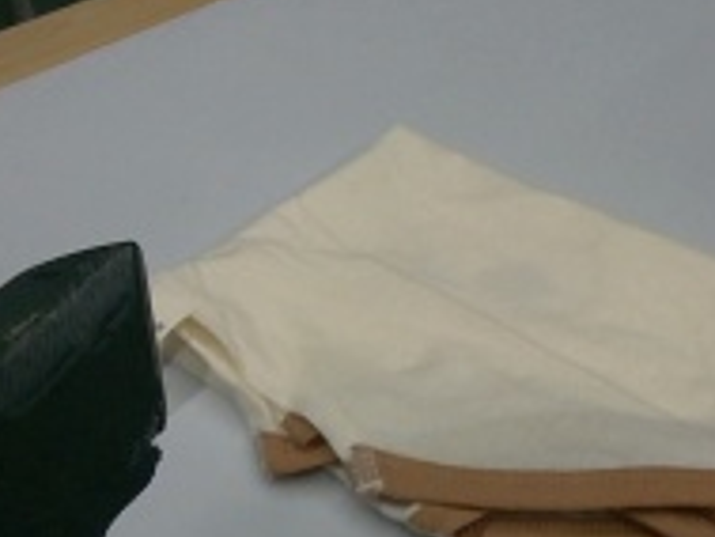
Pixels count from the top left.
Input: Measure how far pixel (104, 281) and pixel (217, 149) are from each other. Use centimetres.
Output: 28.1 centimetres
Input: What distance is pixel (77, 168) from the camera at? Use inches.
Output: 13.9 inches
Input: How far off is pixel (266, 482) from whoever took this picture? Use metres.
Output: 0.228 metres
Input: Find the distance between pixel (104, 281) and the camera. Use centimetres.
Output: 8.6 centimetres
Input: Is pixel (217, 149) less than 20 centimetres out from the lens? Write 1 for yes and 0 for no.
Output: 0
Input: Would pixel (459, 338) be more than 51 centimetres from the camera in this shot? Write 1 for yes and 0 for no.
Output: 0
